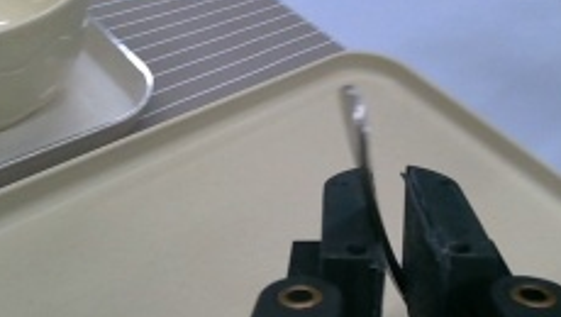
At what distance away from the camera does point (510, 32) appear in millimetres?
397

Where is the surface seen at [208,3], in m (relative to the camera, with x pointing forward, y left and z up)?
(0.359, 0.046, 0.102)

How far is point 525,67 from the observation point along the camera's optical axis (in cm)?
36.3

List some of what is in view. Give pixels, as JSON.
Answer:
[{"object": "handle", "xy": [359, 118]}]

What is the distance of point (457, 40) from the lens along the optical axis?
37.7 centimetres

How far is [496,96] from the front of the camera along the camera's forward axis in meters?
0.332

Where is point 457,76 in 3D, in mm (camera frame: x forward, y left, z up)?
(342, -117, 54)

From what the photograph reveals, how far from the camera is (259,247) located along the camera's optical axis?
0.222 meters

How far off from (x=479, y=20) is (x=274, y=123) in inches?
8.60

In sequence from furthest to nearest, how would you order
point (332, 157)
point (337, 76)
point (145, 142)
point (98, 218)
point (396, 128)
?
point (337, 76) > point (396, 128) > point (332, 157) > point (145, 142) > point (98, 218)

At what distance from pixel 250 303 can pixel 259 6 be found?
22.9cm

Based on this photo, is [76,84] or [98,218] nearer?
[98,218]

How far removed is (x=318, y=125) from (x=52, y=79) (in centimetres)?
12.8

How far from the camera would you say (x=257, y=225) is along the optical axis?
9.08 inches

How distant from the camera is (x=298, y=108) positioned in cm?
29.1

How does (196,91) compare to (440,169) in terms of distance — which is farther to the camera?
(196,91)

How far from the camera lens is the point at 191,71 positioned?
305mm

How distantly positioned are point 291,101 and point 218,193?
0.261 feet
